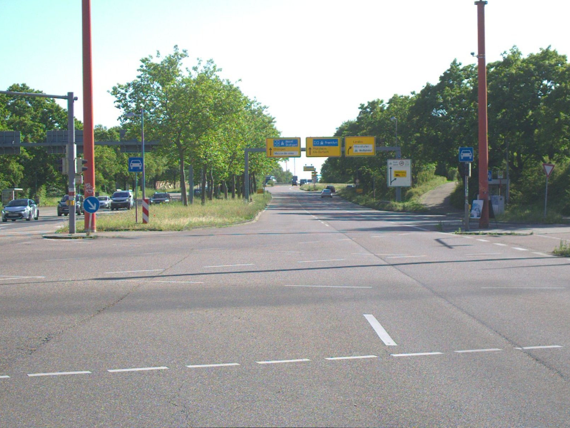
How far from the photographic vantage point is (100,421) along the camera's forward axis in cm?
850

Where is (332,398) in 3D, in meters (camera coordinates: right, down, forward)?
(0.37, 1.42, 9.47)

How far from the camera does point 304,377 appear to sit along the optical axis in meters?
10.6

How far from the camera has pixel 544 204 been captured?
7915 cm

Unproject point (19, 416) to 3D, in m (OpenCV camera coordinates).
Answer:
(-1.87, 1.42, 8.59)

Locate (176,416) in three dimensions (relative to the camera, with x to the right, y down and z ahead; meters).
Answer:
(-0.77, 1.43, 8.67)

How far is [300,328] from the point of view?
46.1 feet

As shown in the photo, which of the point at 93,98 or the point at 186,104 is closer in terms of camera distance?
the point at 93,98

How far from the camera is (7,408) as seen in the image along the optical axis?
8.93 metres

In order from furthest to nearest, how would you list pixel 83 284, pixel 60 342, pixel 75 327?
pixel 83 284 > pixel 75 327 > pixel 60 342

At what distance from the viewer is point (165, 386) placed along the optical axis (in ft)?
32.8

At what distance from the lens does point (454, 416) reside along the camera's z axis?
341 inches

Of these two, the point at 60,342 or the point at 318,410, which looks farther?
the point at 60,342

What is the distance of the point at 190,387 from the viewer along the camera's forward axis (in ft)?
32.3

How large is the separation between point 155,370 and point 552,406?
354cm

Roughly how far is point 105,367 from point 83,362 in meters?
0.40

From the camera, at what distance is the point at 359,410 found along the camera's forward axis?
352 inches

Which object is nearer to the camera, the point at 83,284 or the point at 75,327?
the point at 75,327

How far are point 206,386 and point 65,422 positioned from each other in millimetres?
1869

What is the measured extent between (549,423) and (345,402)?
1622 millimetres

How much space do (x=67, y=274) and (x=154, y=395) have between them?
45.1 ft

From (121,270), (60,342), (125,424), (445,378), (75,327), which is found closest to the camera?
(125,424)

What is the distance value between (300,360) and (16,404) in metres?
3.36
